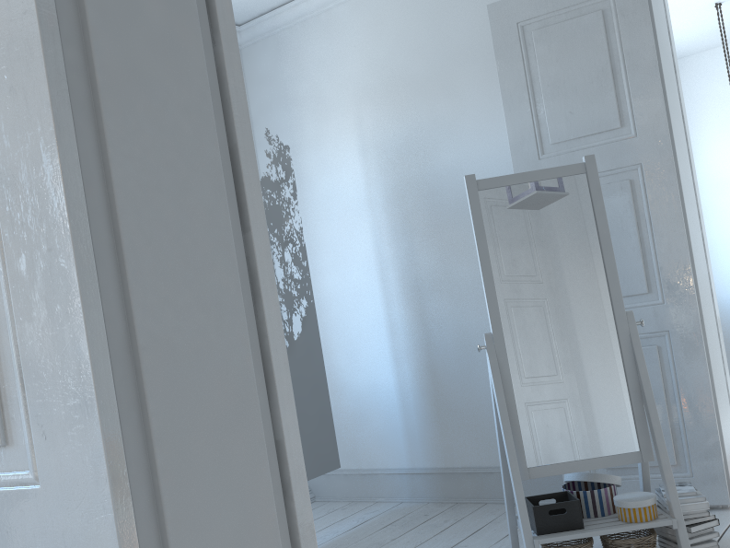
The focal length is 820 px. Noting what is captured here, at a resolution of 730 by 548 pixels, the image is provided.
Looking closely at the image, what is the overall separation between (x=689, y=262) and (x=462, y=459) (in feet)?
4.94

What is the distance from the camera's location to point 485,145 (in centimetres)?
407

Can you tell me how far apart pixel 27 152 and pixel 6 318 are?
0.71 ft

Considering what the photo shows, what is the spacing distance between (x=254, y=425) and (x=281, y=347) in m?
0.14

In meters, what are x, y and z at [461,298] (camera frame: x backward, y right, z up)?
(-4.18, 0.49, -0.13)

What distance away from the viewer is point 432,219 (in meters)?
4.25

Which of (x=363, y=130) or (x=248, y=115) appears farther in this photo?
(x=363, y=130)

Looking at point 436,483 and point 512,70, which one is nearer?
point 512,70

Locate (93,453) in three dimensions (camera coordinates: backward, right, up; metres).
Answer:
(-0.98, -0.34, -0.22)

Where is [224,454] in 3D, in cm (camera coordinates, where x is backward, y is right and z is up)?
(-114, -20, -26)

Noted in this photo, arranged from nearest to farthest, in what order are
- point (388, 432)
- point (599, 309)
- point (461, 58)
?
point (599, 309), point (461, 58), point (388, 432)

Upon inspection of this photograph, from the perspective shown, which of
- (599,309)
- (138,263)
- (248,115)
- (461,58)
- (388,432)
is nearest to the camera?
(138,263)

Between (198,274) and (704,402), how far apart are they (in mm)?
2884

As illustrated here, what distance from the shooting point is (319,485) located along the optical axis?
4.73 metres

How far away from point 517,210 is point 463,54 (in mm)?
1327

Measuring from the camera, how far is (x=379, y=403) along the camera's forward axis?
4489 mm

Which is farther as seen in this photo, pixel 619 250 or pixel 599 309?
pixel 619 250

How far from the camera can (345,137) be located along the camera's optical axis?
454cm

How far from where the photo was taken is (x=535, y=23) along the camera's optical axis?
3738mm

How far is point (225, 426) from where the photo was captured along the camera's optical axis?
3.77 feet

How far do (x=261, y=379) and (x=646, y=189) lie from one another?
2711 mm

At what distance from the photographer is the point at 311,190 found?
4.68 m

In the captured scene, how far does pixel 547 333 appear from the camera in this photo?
3.02 m
